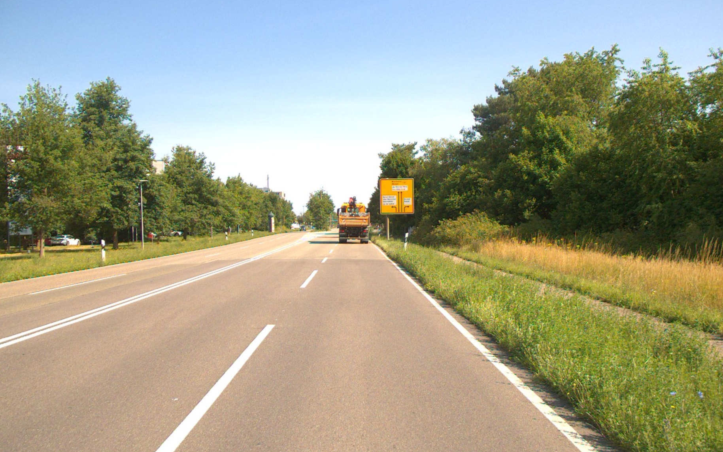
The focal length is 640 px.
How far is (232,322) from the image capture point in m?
10.1

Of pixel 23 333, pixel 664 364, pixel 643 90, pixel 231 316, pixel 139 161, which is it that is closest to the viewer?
pixel 664 364

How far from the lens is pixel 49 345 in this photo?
26.9ft

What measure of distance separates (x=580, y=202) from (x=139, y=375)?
3286cm

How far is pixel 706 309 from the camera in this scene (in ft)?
34.0

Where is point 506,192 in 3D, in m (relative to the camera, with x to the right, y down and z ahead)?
(9.95, -2.17, 43.75)

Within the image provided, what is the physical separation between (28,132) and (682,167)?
124 feet

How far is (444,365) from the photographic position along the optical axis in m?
7.08

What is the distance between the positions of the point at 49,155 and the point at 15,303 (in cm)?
3056

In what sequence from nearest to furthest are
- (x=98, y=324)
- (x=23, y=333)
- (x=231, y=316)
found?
1. (x=23, y=333)
2. (x=98, y=324)
3. (x=231, y=316)

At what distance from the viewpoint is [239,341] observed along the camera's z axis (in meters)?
8.46

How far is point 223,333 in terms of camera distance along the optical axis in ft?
29.8

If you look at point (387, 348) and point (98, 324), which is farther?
point (98, 324)

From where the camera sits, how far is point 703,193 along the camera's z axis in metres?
30.2

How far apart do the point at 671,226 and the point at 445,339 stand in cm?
2713

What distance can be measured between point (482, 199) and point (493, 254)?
50.5 ft

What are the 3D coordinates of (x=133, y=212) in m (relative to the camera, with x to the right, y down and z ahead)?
(-19.50, -1.07, 55.07)

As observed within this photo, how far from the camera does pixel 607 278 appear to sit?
1714 cm

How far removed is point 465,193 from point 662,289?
119ft

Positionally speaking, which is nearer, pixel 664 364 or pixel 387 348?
pixel 664 364

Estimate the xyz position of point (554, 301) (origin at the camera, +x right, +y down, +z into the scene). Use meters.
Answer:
(2.91, 1.08, 9.58)

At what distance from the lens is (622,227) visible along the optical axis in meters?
35.2

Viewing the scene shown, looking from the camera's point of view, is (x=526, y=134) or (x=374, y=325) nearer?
(x=374, y=325)
